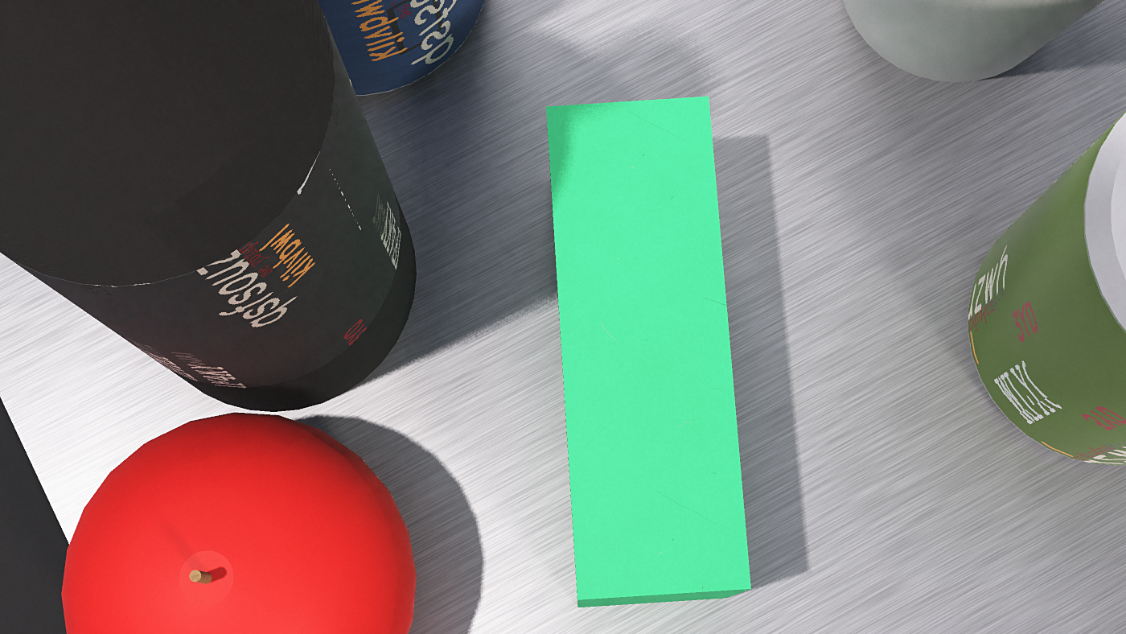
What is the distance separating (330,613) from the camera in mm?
351

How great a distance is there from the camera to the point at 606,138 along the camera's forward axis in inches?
15.05

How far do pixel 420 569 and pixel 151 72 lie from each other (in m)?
0.22

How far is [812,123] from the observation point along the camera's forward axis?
1.462 ft

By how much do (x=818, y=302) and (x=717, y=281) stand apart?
0.227ft

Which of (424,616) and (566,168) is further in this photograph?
(424,616)

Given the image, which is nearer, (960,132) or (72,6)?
(72,6)

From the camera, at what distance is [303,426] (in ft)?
1.25

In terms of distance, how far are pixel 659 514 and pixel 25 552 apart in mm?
177

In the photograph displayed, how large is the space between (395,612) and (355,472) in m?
0.03

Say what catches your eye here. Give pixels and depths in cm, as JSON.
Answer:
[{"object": "block", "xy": [646, 354], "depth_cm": 37.1}]

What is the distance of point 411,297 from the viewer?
1.416 ft

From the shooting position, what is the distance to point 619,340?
0.37 m

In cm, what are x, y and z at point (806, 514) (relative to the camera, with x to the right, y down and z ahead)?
(6.5, 5.2, 42.3)

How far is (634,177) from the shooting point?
0.38 meters

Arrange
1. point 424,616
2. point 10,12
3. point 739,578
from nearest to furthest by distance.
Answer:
point 10,12, point 739,578, point 424,616

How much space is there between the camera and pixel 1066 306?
1.141ft

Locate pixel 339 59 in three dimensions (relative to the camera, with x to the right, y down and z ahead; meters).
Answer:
(-0.043, -0.050, 0.307)
